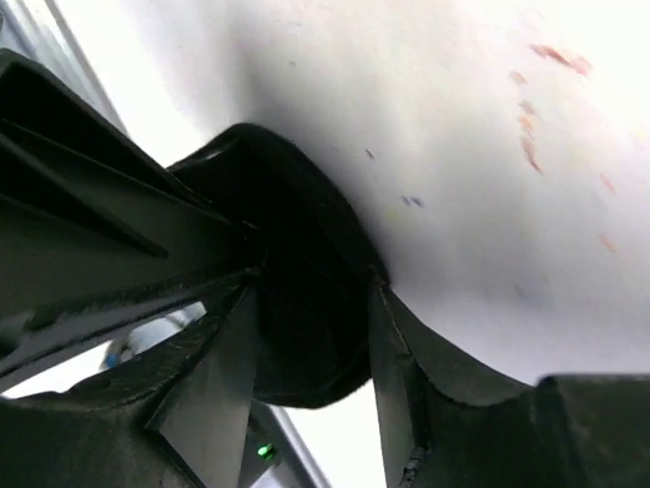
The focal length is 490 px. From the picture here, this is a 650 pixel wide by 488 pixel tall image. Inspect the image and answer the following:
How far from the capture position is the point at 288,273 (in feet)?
0.50

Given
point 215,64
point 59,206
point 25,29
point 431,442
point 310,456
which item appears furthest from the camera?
point 310,456

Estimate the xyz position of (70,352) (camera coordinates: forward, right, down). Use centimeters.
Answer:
(11.6, -6.0, 2.6)

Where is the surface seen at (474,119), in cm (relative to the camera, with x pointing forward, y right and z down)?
(9.8, 3.0, -2.5)

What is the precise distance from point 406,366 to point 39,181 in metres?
0.09

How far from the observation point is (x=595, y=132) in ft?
0.27

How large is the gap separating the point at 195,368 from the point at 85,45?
0.662ft

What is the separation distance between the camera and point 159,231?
0.13 metres

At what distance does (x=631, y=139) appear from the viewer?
0.08 meters

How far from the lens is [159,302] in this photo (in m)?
0.12

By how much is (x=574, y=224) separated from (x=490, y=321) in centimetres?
4.3

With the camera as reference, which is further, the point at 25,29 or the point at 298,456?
the point at 298,456

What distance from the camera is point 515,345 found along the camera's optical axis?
12.8 centimetres

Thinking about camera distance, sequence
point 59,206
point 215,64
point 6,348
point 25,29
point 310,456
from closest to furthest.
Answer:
point 6,348 → point 59,206 → point 215,64 → point 25,29 → point 310,456

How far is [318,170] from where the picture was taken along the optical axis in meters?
0.15

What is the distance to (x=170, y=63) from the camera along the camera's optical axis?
0.18m

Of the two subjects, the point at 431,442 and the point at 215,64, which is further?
the point at 215,64

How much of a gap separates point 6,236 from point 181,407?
0.06m

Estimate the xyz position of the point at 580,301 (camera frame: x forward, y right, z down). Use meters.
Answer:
(0.104, 0.055, 0.012)

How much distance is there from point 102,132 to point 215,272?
0.148ft

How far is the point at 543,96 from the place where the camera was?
0.278 ft

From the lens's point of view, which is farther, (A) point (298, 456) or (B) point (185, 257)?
(A) point (298, 456)

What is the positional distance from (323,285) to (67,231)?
0.07 meters
